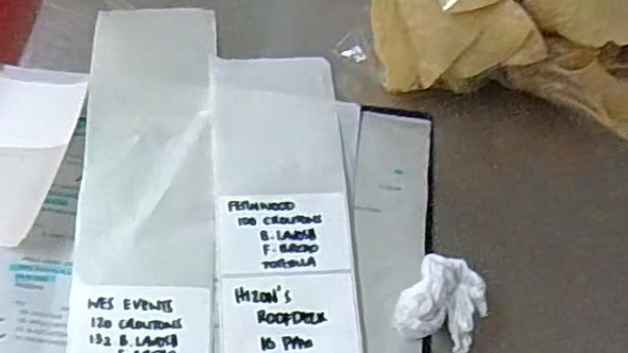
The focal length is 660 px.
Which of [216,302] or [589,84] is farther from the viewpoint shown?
[589,84]

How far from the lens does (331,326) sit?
422 mm

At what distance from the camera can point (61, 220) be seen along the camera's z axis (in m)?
0.42

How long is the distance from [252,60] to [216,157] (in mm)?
87

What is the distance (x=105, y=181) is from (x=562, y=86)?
318 mm

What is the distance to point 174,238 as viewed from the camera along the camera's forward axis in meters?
0.42

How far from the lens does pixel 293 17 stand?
0.52 meters

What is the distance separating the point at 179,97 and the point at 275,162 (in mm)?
85

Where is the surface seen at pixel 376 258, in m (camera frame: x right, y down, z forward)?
(0.041, 0.056, 0.449)

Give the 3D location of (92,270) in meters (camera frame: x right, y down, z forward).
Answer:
(-0.140, 0.059, 0.405)

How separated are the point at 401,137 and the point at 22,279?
27.6 cm

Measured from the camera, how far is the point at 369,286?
438 millimetres

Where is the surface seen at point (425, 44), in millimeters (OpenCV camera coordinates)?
(73, -88, 468)

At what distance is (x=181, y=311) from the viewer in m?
0.41

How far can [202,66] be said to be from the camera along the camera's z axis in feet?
1.59

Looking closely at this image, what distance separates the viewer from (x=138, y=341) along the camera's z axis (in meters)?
0.40

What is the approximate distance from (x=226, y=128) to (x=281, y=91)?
0.05m

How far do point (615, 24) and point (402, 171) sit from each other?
15.7cm

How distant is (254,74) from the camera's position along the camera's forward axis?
0.49m

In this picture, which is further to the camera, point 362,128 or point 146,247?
point 362,128

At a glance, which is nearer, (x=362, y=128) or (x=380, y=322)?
(x=380, y=322)
